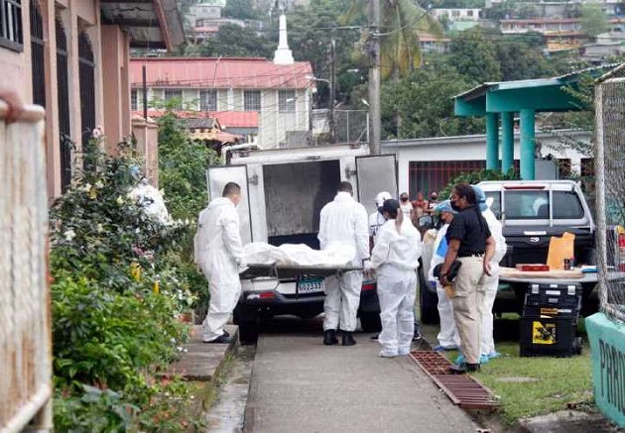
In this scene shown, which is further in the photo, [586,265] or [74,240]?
[586,265]

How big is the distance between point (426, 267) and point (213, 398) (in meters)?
5.74

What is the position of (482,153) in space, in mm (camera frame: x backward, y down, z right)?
(-36938, -1991, 5335)

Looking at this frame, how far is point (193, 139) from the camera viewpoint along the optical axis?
88.4 ft

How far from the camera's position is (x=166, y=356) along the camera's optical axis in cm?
784

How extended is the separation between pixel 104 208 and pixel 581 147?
10.3 meters

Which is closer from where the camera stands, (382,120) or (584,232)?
(584,232)

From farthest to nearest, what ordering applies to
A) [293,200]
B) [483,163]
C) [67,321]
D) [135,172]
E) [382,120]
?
[382,120]
[483,163]
[293,200]
[135,172]
[67,321]

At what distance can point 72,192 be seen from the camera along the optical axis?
962 centimetres

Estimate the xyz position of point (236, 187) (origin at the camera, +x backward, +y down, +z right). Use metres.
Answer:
(-12.83, -0.31, -0.83)

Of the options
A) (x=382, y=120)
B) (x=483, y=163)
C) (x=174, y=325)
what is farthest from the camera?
(x=382, y=120)

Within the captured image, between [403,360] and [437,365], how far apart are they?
627 mm

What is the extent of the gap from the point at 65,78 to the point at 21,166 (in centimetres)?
937

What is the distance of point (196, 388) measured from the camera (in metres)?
9.19

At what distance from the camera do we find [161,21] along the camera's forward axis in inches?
639

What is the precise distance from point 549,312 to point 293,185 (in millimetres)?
6063

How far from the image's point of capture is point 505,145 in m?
27.7

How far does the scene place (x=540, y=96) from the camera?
23.4 metres

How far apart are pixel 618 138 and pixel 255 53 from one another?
222ft

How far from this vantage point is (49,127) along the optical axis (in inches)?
453

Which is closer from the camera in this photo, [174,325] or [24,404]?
[24,404]

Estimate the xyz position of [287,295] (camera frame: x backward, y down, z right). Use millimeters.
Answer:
(-14680, 989, -315)

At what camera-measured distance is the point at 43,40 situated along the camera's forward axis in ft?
38.0
